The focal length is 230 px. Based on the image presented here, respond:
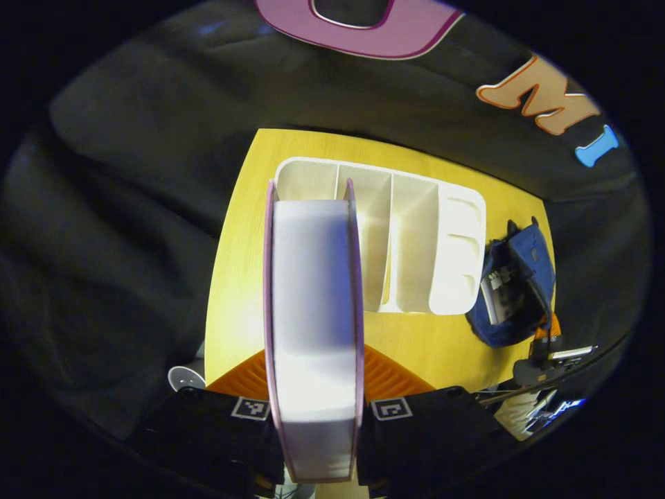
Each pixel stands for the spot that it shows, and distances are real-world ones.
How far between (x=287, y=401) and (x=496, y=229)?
2.361 feet

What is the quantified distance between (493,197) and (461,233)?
1.414 feet

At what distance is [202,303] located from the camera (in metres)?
0.78

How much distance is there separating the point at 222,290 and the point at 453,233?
17.46 inches

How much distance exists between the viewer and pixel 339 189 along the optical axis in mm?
354

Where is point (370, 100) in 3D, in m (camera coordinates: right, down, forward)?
(0.079, -0.328, 0.334)

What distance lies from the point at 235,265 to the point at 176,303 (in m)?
0.47

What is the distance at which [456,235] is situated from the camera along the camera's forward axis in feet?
1.05

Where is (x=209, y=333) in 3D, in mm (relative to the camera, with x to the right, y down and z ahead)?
(-254, 198, 379)

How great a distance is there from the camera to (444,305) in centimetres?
31.3

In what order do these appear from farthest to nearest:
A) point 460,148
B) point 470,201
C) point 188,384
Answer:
point 188,384 → point 460,148 → point 470,201

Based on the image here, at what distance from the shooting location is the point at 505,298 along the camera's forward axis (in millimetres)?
432

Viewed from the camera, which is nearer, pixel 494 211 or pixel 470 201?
pixel 470 201

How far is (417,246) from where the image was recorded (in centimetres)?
38.7

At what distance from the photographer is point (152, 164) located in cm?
35.0

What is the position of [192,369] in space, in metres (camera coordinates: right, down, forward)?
(-0.597, 0.587, 0.687)

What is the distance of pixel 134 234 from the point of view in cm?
42.0

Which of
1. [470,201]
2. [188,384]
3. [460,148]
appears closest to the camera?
[470,201]

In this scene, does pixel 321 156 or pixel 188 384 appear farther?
pixel 188 384

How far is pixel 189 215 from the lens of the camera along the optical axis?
60.2 centimetres

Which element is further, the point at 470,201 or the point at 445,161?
the point at 445,161

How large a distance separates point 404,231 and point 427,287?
16.9cm

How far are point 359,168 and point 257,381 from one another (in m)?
0.31
